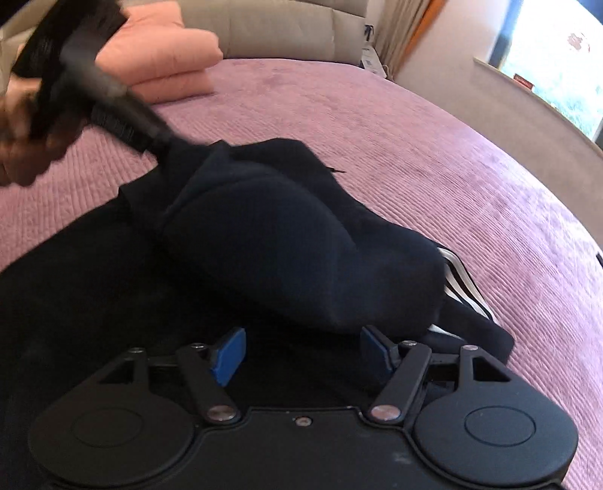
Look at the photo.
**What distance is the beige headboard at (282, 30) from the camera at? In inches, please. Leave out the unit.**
37.1

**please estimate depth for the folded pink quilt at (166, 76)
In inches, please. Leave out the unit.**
19.2

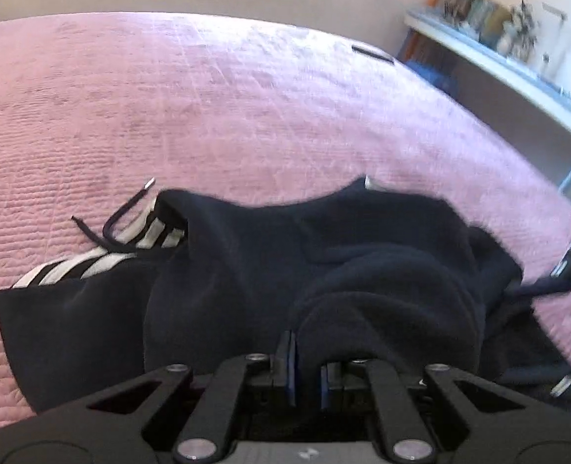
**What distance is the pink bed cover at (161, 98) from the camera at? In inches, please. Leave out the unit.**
21.3

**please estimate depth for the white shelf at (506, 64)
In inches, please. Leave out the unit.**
51.6

